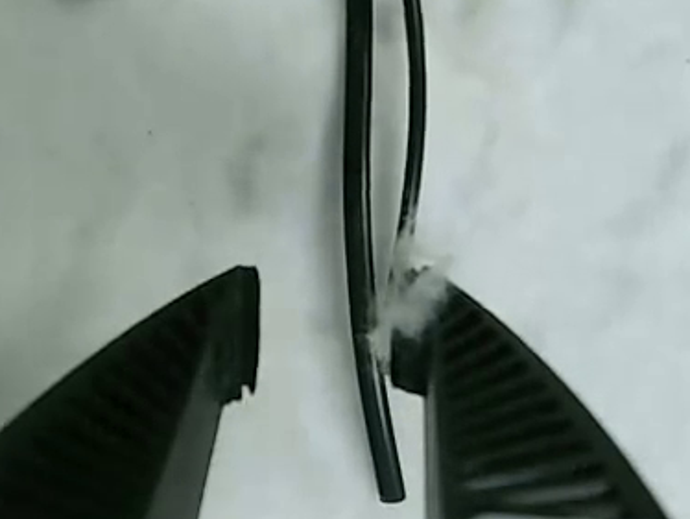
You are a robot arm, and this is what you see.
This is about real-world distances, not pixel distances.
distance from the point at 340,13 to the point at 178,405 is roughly 0.093 m
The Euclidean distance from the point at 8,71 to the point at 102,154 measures 0.026 m.
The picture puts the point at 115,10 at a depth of 0.164 m.
